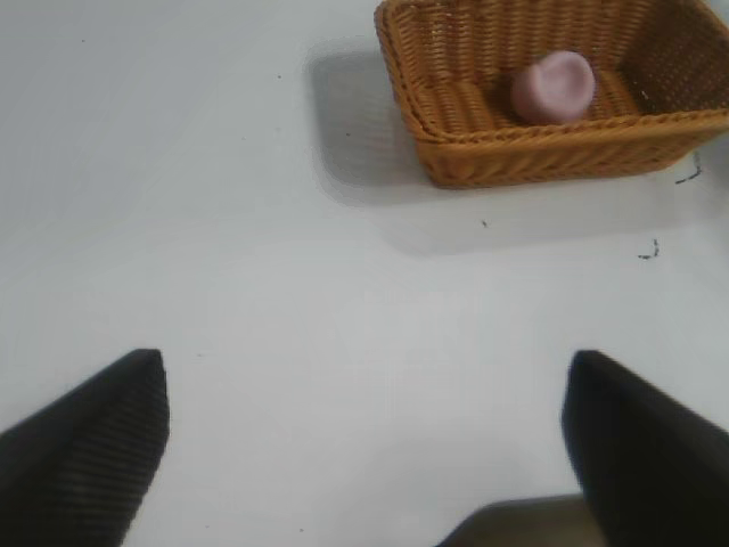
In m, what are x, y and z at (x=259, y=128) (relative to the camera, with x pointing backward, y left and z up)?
(-0.475, 0.091, 0.105)

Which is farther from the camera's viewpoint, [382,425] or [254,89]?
[254,89]

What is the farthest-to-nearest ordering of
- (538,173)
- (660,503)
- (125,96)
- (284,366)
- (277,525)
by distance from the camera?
(125,96) > (538,173) > (284,366) > (277,525) > (660,503)

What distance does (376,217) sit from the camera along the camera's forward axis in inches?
16.73

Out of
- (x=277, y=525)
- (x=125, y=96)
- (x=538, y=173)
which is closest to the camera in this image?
(x=277, y=525)

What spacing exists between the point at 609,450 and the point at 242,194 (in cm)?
36.7

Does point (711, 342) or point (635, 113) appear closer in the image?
point (711, 342)

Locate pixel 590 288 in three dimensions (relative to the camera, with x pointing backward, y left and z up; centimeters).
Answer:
(-39.3, -14.6, -2.0)

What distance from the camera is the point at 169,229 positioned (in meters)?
0.415

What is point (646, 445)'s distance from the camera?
9.3 cm

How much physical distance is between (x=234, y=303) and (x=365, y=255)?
9.3 centimetres

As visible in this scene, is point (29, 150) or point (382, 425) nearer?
point (382, 425)

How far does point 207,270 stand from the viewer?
0.396 metres

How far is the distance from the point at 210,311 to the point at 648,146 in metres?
0.314

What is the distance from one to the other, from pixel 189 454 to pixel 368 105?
308mm

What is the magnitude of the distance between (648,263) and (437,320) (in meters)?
0.155

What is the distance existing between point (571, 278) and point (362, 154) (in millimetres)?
182

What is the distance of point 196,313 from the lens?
37.7 centimetres

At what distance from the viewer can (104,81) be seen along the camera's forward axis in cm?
50.0

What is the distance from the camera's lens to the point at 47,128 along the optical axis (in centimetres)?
46.9

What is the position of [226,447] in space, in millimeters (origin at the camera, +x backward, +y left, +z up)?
(-328, 81, -105)

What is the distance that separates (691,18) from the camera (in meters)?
0.453

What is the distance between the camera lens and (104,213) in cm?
42.3
